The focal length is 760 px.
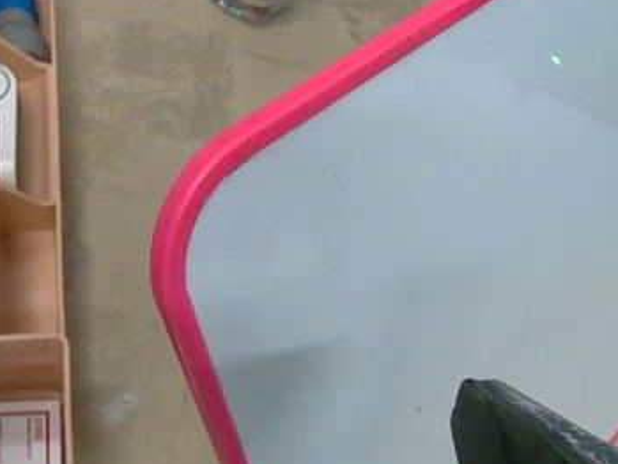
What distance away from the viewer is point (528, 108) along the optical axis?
0.218 m

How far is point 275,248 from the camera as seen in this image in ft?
0.535

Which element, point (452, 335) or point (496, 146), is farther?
point (452, 335)

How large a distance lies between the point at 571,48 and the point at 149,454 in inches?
10.49

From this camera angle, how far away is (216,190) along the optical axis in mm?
145

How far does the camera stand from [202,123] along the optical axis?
0.455 m

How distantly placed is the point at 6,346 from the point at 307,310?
164 mm

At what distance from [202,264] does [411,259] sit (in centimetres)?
7.1

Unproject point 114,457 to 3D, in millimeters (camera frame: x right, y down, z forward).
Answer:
(-95, 110, 363)

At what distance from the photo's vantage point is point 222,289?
0.156 m

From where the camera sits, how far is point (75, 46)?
451 mm

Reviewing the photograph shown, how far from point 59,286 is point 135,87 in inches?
5.97

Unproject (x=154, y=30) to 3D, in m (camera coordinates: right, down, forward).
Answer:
(-0.096, -0.124, 0.473)

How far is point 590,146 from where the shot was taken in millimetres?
256

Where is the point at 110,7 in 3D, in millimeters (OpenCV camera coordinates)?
(-123, -137, 470)

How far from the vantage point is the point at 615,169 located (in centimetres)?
27.9

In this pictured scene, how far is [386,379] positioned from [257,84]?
0.298 meters

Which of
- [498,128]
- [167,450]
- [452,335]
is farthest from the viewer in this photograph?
[167,450]

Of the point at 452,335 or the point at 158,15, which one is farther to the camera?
the point at 158,15

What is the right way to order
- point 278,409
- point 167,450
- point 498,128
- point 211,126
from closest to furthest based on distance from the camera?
1. point 278,409
2. point 498,128
3. point 167,450
4. point 211,126

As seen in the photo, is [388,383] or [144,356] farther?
[144,356]

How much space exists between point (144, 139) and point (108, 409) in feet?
0.517

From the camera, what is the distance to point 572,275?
0.949 feet
